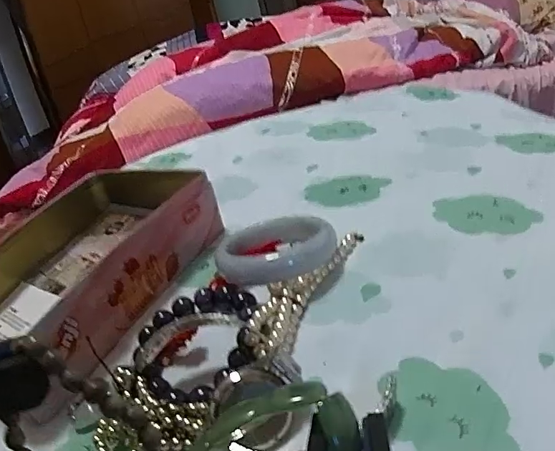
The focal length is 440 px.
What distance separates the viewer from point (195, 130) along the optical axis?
0.988 metres

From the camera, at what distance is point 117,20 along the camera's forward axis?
2921 millimetres

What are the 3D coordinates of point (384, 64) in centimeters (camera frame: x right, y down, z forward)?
(26.8, -44.4, 110.5)

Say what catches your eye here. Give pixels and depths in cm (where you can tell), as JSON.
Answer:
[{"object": "open pink tin box", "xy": [91, 250]}, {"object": "patchwork quilt", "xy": [320, 57], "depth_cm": 109.1}, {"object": "green jade bracelet", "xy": [238, 429]}]

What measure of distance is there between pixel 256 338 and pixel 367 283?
0.233 feet

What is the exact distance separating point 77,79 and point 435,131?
10.859 ft

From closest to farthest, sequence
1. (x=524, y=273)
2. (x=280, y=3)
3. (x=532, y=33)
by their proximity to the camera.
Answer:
(x=524, y=273) < (x=532, y=33) < (x=280, y=3)

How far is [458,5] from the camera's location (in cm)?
133.5

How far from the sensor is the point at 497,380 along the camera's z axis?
156 mm

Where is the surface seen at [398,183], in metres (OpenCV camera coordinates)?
(0.088, -0.033, 0.317)

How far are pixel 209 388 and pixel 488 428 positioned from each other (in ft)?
0.390

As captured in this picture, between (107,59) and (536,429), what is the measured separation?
138.26 inches

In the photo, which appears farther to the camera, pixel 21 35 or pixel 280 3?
pixel 21 35

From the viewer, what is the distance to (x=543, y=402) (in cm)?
13.8

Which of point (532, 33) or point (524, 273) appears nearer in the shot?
point (524, 273)

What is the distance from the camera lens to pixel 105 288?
0.239m

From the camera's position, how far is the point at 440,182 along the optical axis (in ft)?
0.992

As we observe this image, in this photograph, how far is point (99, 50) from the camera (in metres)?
2.977
